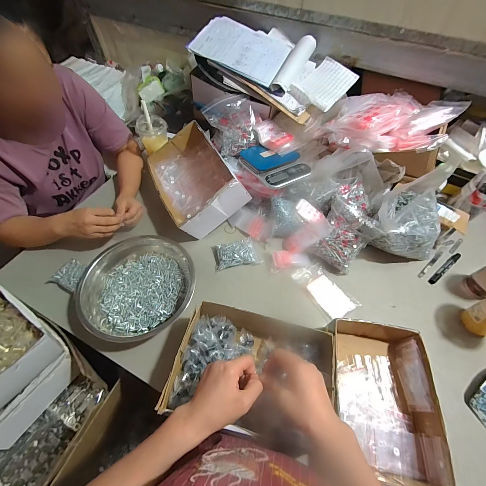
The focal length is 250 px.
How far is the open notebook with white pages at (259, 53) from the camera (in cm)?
75.0
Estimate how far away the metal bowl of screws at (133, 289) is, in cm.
58.8
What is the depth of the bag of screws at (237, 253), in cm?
67.3
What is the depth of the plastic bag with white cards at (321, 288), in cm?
63.3
